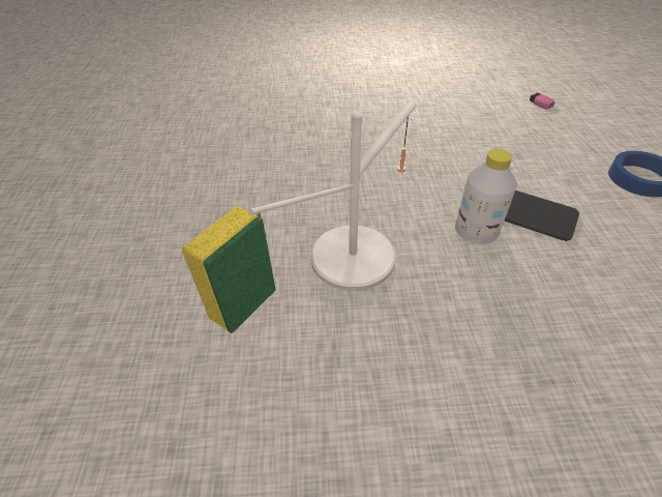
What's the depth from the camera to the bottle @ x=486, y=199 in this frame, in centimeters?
54.9
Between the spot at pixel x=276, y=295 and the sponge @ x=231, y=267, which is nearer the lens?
sponge @ x=231, y=267
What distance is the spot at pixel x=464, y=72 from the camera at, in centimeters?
100.7
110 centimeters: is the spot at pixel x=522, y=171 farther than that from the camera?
no
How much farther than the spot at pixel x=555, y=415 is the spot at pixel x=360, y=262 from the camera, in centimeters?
13.5
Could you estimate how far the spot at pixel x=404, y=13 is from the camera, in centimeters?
131.4
